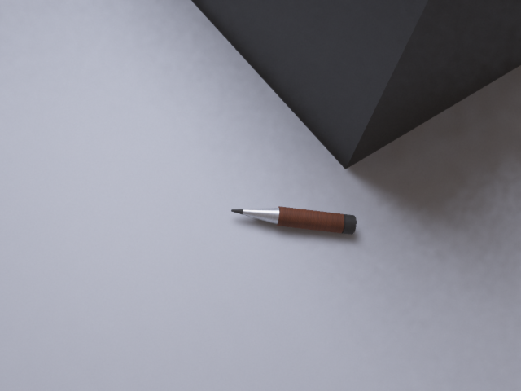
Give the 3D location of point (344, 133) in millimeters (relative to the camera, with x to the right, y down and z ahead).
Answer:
(73, -54, 439)

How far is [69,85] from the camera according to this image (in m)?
0.473

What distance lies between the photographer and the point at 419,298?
1.336 feet

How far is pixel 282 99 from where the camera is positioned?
1.628 feet

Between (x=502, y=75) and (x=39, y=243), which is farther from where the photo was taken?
(x=502, y=75)

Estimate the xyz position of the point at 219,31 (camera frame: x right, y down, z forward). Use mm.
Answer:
(-44, -174, 536)

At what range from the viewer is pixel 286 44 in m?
0.448

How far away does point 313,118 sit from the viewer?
1.537ft

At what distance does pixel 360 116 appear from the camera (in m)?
0.412

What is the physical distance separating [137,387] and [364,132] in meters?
0.260

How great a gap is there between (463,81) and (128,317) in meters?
0.370

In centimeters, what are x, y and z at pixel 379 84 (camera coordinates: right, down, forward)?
(8.9, -8.3, 37.6)

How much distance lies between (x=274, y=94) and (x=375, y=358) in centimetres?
26.3

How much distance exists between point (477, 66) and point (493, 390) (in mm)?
285

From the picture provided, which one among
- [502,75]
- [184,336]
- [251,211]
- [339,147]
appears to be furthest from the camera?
[502,75]

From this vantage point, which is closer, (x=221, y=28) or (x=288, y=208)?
(x=288, y=208)

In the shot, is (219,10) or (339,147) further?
(219,10)

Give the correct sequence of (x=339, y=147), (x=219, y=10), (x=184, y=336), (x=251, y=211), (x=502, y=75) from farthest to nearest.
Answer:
1. (x=502, y=75)
2. (x=219, y=10)
3. (x=339, y=147)
4. (x=251, y=211)
5. (x=184, y=336)

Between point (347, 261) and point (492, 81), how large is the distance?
0.285m

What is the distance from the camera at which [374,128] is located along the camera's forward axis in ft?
1.398

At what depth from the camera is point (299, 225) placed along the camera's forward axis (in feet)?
1.362

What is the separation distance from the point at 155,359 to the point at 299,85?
0.866 feet

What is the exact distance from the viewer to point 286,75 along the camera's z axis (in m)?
0.472
